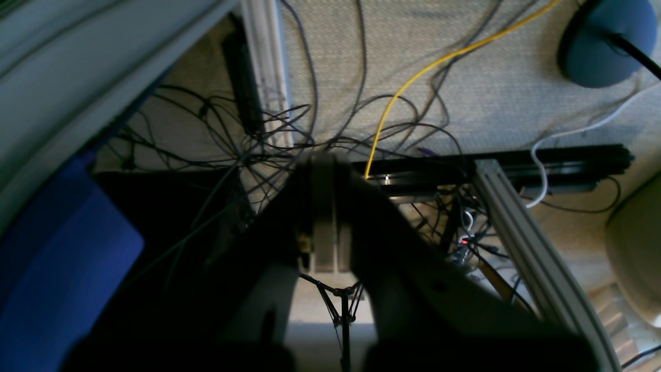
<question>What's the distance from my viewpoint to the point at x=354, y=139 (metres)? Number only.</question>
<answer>0.725</answer>
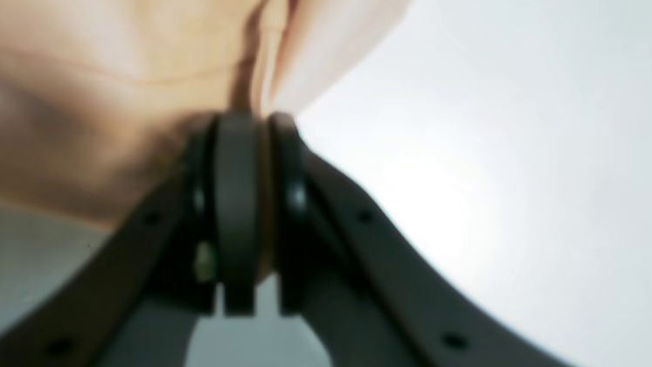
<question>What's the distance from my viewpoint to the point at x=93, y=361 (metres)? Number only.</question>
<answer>0.053</answer>
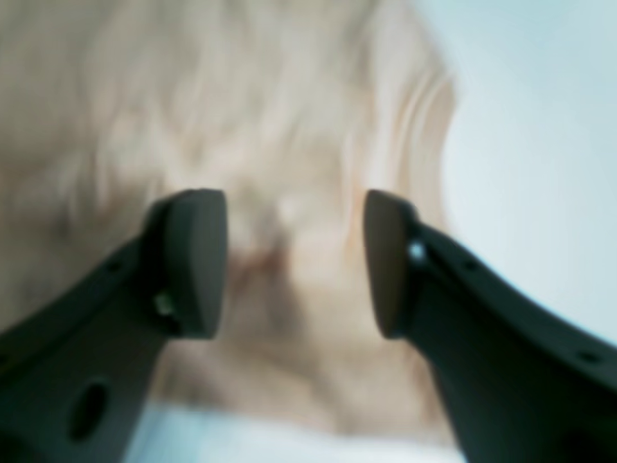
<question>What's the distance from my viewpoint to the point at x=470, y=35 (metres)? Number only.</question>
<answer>0.261</answer>
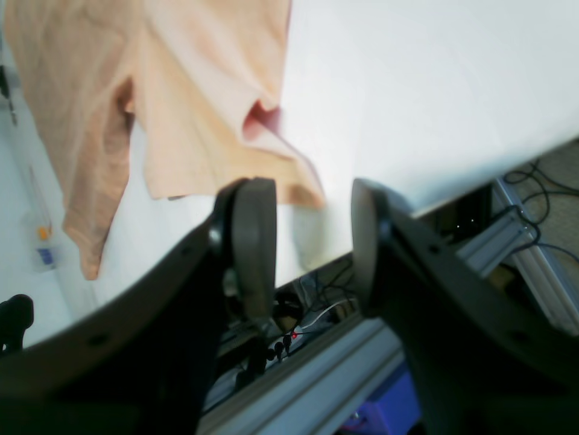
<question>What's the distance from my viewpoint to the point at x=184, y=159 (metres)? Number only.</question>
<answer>0.218</answer>
